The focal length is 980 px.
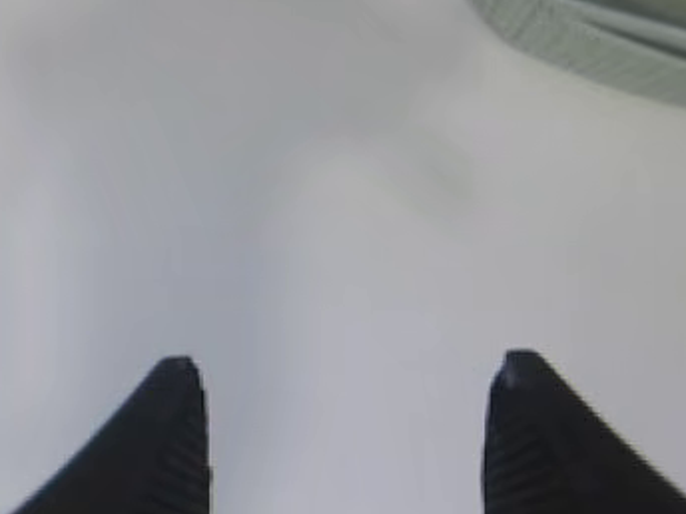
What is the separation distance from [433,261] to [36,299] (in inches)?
5.68

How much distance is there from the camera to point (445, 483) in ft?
1.166

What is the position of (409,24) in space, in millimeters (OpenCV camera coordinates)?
(26, -89, 370)

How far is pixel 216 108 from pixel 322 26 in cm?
5.1

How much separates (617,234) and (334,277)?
0.351 feet

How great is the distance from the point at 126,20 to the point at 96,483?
305 millimetres

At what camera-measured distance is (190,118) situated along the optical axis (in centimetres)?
36.4

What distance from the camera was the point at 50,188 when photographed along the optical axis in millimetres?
359

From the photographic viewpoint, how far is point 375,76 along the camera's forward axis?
1.207 feet

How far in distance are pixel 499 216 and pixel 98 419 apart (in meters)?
0.162

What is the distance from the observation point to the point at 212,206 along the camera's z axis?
14.22 inches

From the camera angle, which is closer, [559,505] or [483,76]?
[559,505]

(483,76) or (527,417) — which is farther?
(483,76)

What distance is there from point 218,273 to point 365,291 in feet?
0.178

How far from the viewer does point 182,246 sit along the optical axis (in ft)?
1.179

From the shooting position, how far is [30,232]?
1.173 feet

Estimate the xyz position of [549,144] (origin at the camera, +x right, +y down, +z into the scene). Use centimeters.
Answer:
(7.8, -4.3, 36.8)

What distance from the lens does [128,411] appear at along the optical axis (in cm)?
10.2

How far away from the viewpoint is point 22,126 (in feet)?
1.185

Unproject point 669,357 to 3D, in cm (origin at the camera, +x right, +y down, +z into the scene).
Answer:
(11.9, 3.6, 36.2)

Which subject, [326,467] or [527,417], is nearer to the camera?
[527,417]
